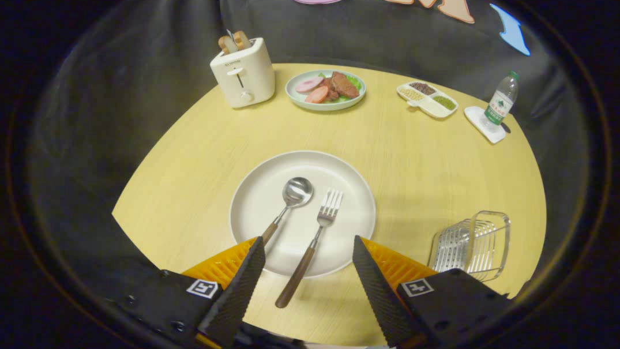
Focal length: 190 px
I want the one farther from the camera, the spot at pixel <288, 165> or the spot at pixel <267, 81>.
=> the spot at pixel <267, 81>
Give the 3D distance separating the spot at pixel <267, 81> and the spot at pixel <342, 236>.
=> 0.417 m
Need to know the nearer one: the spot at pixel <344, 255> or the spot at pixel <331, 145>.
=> the spot at pixel <344, 255>
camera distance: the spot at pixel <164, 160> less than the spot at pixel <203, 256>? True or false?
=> false
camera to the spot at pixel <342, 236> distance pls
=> 0.237 m
